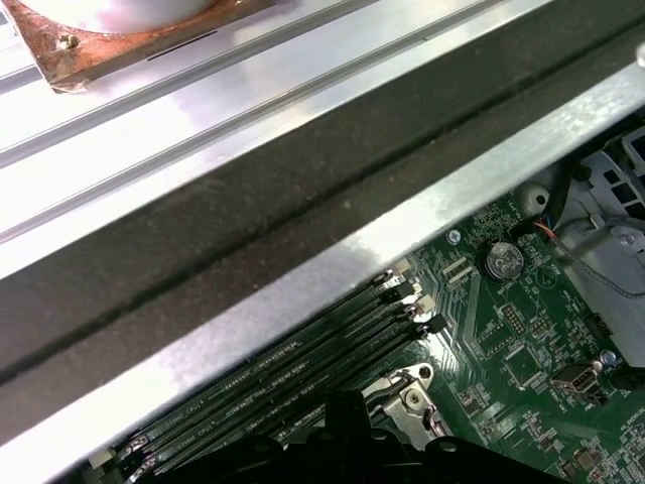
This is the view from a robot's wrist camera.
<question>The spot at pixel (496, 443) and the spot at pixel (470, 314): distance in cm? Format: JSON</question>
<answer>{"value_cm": 6.1}</answer>
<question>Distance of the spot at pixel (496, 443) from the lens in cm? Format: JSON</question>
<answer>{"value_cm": 18.7}</answer>
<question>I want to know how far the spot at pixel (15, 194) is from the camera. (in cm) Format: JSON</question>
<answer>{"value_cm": 20.3}</answer>
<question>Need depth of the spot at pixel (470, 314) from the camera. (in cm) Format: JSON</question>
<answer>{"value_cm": 20.0}</answer>
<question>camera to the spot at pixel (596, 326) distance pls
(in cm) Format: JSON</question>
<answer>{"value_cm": 20.2}</answer>
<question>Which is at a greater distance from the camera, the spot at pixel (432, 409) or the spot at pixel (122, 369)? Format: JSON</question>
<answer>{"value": "spot at pixel (432, 409)"}</answer>
